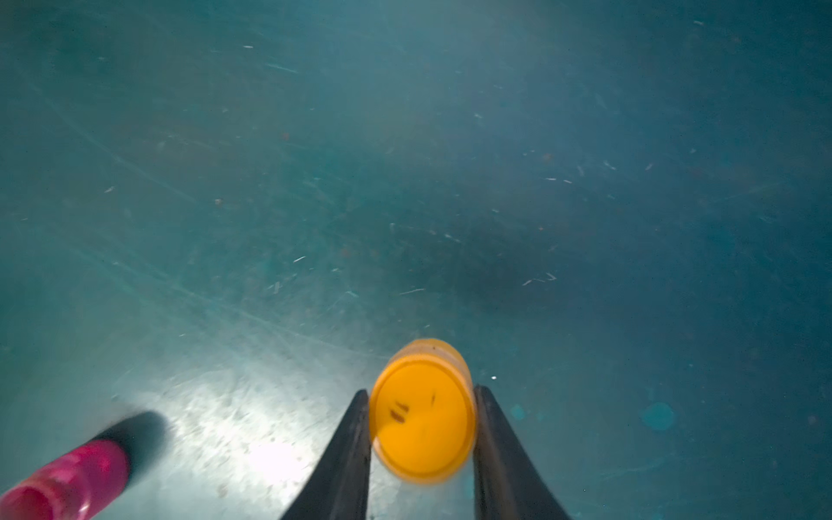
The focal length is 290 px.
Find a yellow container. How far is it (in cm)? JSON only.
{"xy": [423, 408], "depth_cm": 7.8}
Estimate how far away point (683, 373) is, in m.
0.18
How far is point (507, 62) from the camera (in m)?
0.20
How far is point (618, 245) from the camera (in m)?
0.19
